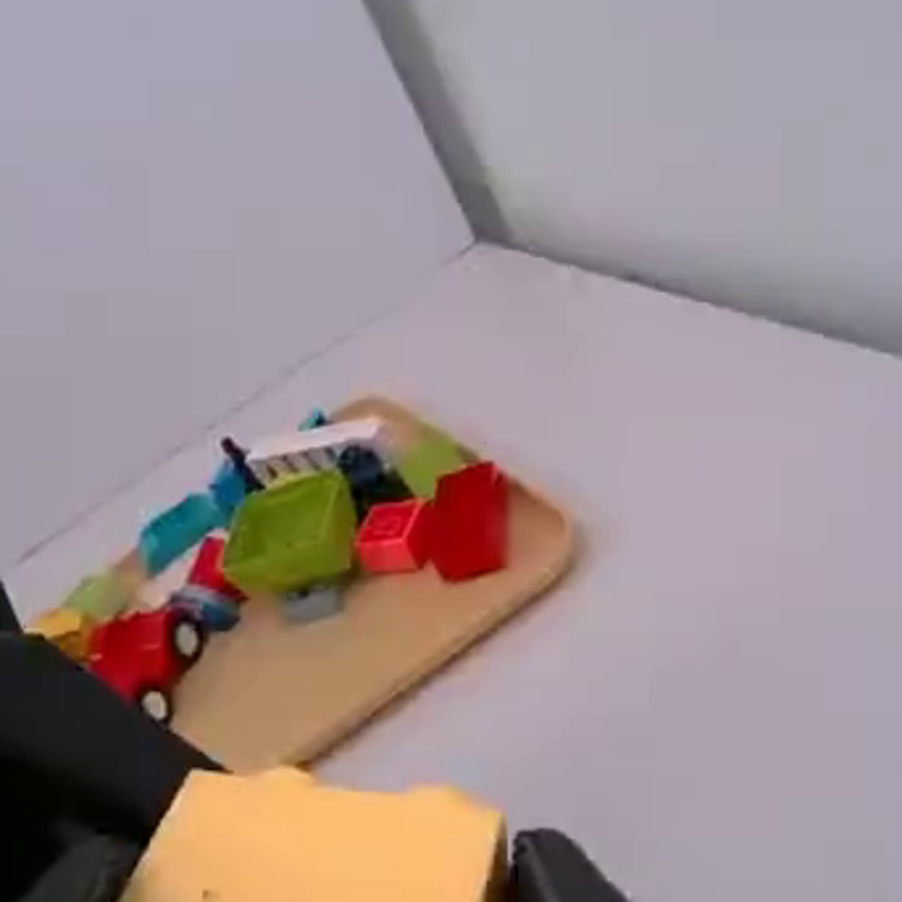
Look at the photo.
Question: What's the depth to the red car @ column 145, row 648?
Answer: 546 mm

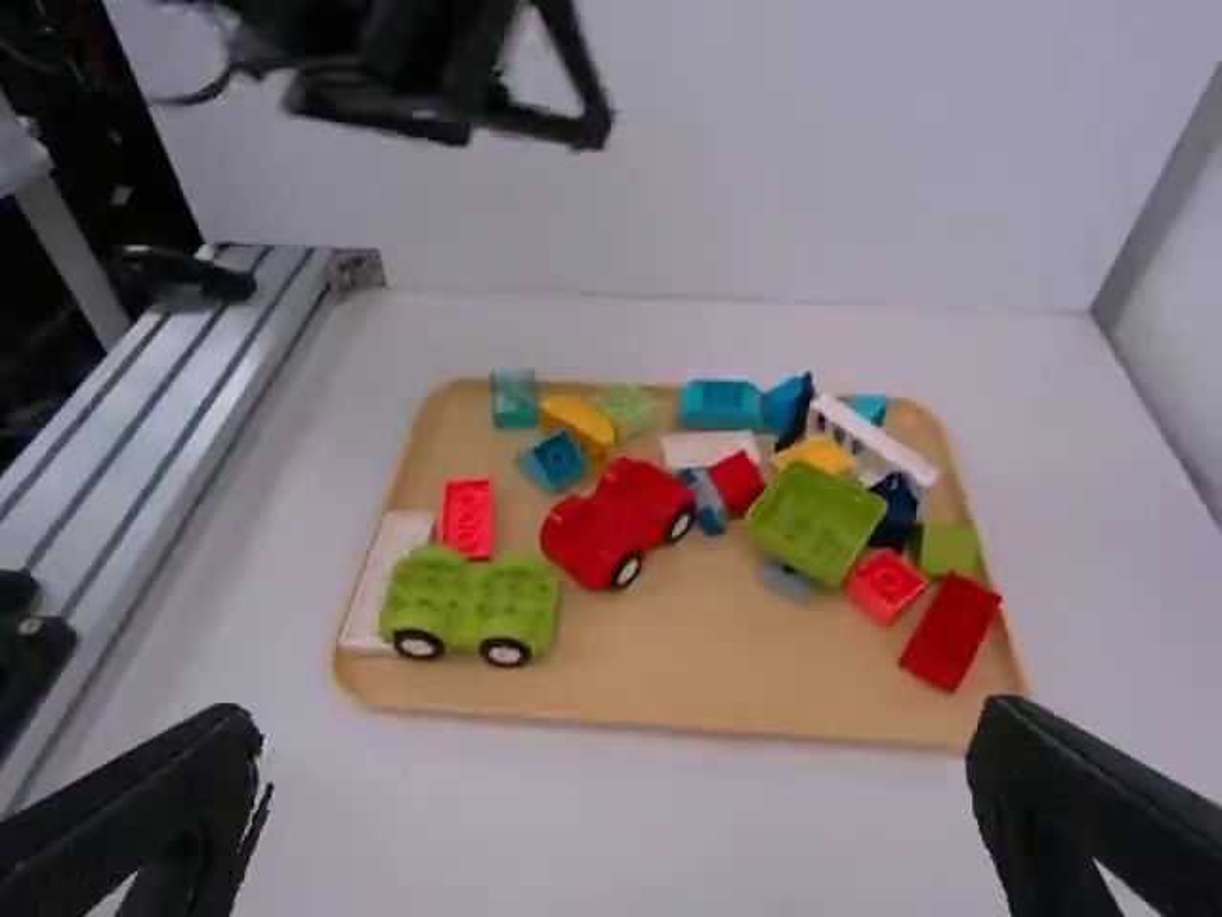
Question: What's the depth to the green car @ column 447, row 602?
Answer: 419 mm

